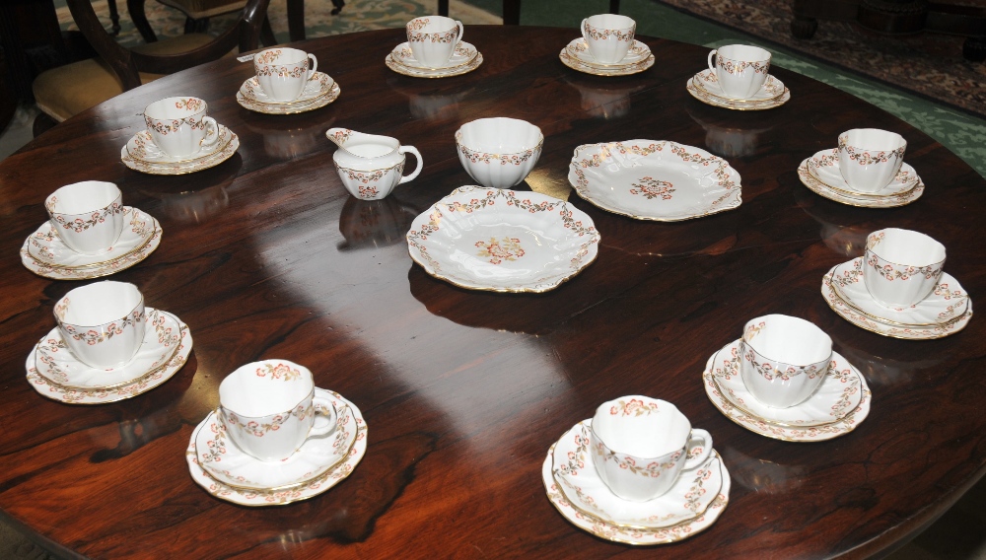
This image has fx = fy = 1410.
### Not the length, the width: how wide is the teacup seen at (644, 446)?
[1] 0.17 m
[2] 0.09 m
[2]

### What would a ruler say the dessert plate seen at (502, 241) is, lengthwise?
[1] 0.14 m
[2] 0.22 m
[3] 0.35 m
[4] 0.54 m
[2]

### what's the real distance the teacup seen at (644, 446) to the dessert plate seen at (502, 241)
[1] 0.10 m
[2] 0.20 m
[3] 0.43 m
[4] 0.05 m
[3]

